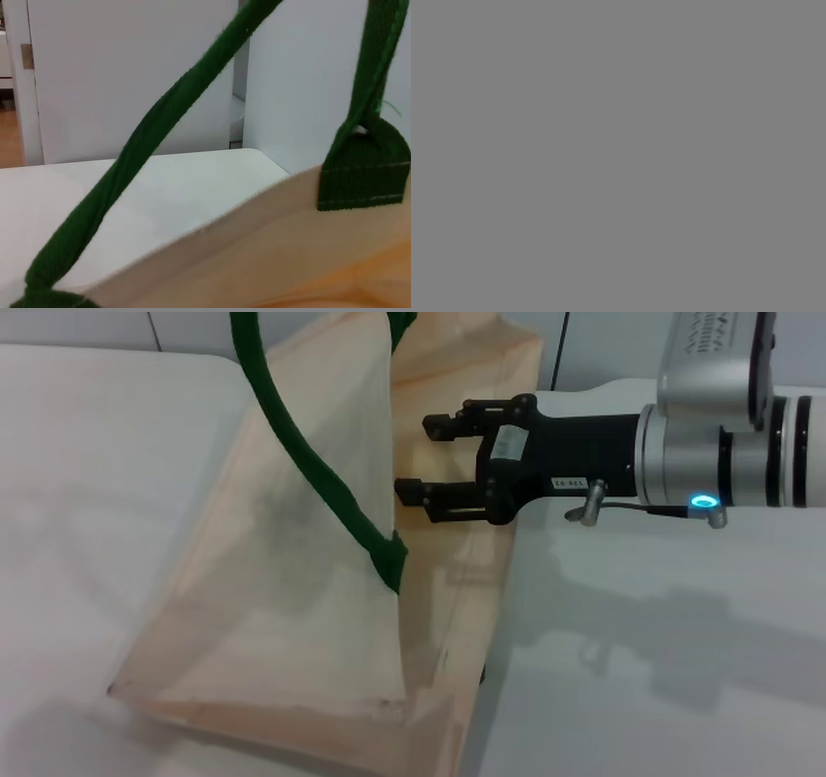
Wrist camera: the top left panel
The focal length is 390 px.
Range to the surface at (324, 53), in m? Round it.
0.59
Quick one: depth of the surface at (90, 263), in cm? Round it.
45
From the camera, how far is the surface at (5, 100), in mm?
2255
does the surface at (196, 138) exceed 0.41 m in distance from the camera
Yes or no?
yes
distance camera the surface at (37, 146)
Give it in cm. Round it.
74
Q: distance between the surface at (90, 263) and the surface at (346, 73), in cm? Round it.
41
